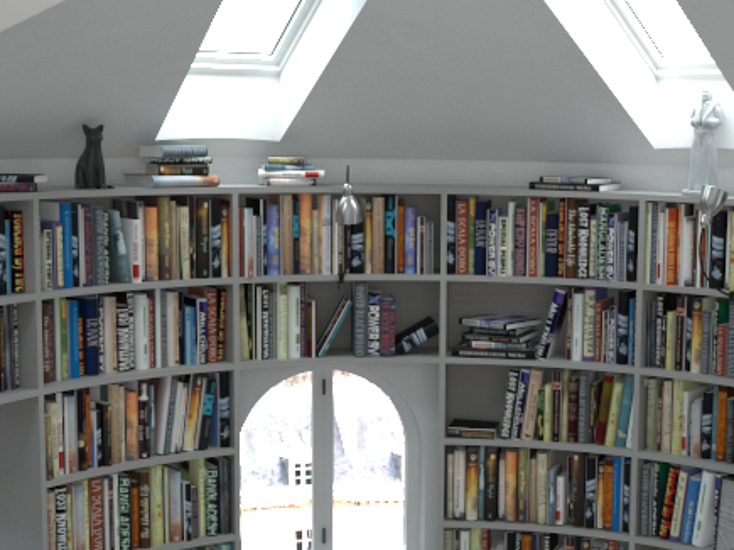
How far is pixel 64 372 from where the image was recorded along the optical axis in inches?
246

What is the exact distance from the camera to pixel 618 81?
6.35m

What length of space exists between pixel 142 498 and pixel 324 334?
1.08m

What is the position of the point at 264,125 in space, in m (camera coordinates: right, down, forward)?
(-0.45, -0.67, 6.82)

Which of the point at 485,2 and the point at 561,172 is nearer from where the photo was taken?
the point at 485,2

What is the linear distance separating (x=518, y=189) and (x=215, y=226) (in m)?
1.34

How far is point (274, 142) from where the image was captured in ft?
22.5

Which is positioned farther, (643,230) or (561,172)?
(561,172)

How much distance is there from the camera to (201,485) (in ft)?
22.0

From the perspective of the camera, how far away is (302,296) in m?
6.81

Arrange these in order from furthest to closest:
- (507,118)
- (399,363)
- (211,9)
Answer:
(399,363), (507,118), (211,9)

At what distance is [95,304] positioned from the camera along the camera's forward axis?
20.8 feet

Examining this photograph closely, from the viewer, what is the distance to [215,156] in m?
6.88

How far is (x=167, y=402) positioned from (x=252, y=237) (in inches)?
31.5

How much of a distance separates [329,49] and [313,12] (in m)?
0.23

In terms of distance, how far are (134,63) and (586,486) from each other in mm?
2718

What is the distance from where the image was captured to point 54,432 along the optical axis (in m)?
6.17

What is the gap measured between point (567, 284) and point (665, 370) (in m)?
0.59

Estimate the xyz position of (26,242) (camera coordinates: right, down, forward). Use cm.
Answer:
(-132, -13, 602)

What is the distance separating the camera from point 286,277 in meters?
6.71

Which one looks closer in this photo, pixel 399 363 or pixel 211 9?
pixel 211 9

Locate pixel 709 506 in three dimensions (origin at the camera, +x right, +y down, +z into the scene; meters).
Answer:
(1.50, 1.02, 6.41)

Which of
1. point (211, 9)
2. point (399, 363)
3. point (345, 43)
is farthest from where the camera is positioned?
point (399, 363)
